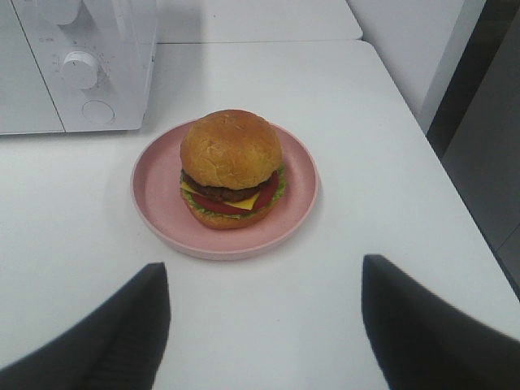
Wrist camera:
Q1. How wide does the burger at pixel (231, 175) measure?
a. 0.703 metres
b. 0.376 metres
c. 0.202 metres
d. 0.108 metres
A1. d

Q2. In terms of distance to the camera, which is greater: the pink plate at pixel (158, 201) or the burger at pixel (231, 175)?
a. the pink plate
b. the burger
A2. a

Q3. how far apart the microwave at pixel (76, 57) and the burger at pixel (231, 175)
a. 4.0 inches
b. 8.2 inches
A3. b

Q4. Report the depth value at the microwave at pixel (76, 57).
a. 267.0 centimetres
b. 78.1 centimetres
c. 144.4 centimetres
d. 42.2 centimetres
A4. d

